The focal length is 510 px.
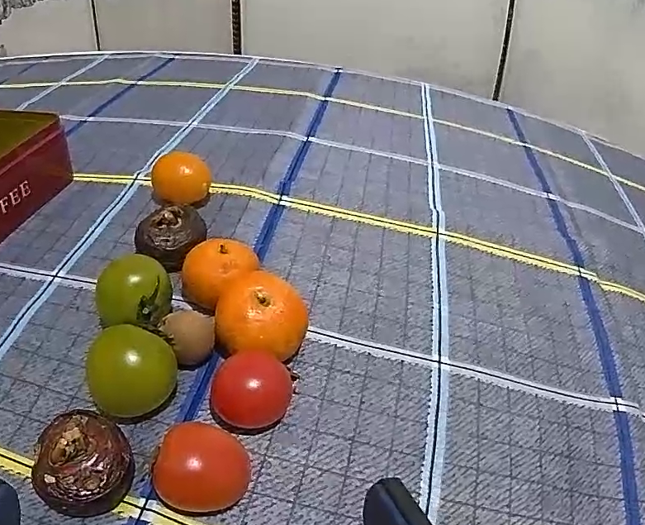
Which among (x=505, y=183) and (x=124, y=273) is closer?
(x=124, y=273)

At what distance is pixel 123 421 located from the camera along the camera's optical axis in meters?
0.186

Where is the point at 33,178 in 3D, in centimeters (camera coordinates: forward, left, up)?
(29.0, 18.3, 6.1)

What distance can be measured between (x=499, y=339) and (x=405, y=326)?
0.053 m

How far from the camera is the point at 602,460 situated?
0.203m

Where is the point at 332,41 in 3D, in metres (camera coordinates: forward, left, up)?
(0.891, -0.038, 0.411)

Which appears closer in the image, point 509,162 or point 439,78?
point 509,162

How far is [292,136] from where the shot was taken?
41.7cm

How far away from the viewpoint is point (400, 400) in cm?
21.6

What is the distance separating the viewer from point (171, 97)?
0.479 meters

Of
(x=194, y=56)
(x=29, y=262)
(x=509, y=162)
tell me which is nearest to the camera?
(x=29, y=262)

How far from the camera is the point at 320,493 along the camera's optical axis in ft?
0.574

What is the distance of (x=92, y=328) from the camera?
0.224 metres

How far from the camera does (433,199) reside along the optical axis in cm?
36.0

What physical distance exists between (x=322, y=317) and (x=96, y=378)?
0.115 metres

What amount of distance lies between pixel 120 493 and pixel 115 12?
1208 mm

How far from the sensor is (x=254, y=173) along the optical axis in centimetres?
35.8

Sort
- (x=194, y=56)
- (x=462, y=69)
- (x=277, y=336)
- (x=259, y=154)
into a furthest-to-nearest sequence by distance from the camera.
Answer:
(x=462, y=69) > (x=194, y=56) > (x=259, y=154) > (x=277, y=336)

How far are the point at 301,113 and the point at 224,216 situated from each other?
193 millimetres

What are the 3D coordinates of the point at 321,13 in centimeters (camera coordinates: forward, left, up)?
(86.2, -2.3, 45.7)

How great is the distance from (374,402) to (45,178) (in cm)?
25.4

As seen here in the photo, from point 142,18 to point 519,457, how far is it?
3.755 ft
